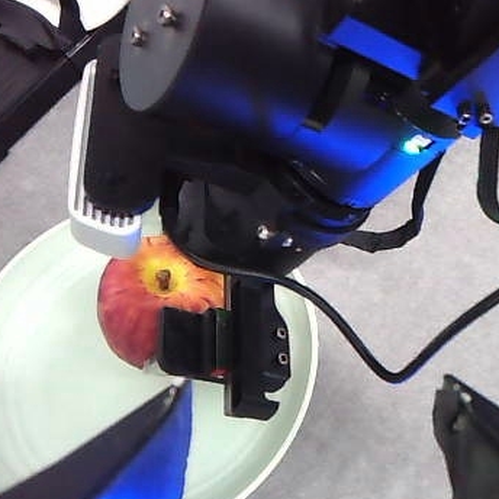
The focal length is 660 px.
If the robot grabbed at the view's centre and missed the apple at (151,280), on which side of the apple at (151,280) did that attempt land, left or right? right
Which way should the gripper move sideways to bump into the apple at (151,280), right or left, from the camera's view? left
